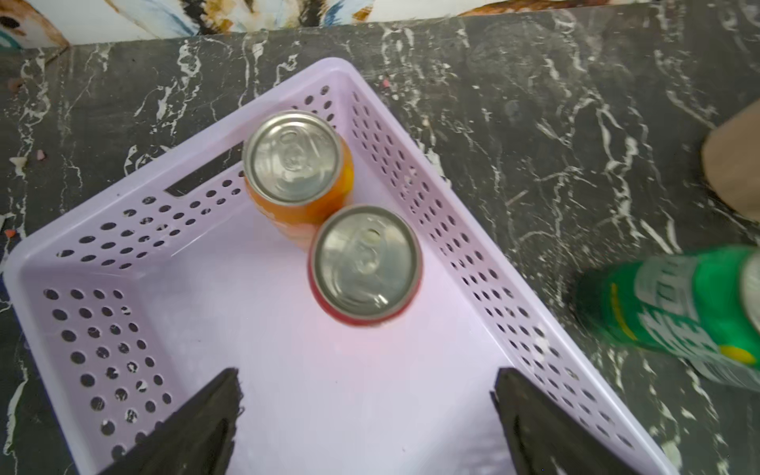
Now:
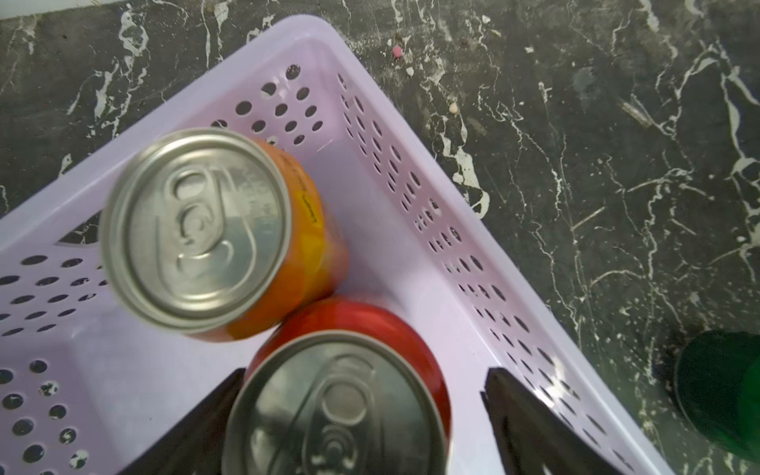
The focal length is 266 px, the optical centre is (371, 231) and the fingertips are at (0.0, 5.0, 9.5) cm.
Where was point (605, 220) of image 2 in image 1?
[527, 199]
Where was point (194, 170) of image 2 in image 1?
[292, 130]
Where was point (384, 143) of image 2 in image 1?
[381, 134]
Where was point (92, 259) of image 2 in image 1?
[176, 208]
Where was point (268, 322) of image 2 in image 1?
[323, 215]
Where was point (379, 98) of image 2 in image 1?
[378, 106]
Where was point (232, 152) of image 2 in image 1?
[311, 125]
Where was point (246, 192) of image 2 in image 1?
[319, 145]
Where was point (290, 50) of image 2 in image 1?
[325, 77]
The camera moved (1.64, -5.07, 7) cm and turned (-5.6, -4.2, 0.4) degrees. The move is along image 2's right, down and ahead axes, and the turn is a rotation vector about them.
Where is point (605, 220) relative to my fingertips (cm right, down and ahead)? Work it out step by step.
Match in image 1: (527, 199)
Lens distortion: small
Without the rotation = (527, 199) rotated by (5.6, 4.2, -0.4) degrees = (557, 169)
Shift in y = 169 - 220 = -51 px
Pixels from centre = 169 - 231 = -62 px
Depth = (focal length * move down - pixels from centre * move ahead) / shift = (266 * (-5.07) - (-62) * 7) / (-51) = (-1348.62 - (-434)) / (-51) = -914.62 / (-51) = 17.9 cm
Right of the camera = (x - centre x) * depth / focal length = (605 - 371) * 17.9 / 266 = 15.7 cm
Down from the camera = (y - centre y) * depth / focal length = (220 - 231) * 17.9 / 266 = -0.7 cm
From the fingertips = (right, down, depth) - fingertips = (15.7, -0.7, 17.9) - (0.0, 5.0, 9.5) = (15.7, -5.7, 8.4) cm
Is that point where the fingertips would close? no
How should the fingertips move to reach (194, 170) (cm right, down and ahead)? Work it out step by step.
Match in image 1: (292, 130)
Lens distortion: small
Without the rotation = (292, 130) rotated by (5.6, 4.2, -0.4) degrees = (309, 102)
Shift in x = 309 - 194 = 115 px
Pixels from centre = 309 - 371 = -62 px
Depth = (focal length * move right - pixels from centre * move ahead) / shift = (266 * 1.64 - (-62) * 7) / 115 = (436.24 - (-434)) / 115 = 870.24 / 115 = 7.6 cm
Right of the camera: about -5.1 cm
Down from the camera: about -1.6 cm
From the fingertips = (right, down, depth) - fingertips = (-5.1, -1.6, 7.6) - (0.0, 5.0, 9.5) = (-5.1, -6.6, -1.9) cm
Is that point where the fingertips would close? no
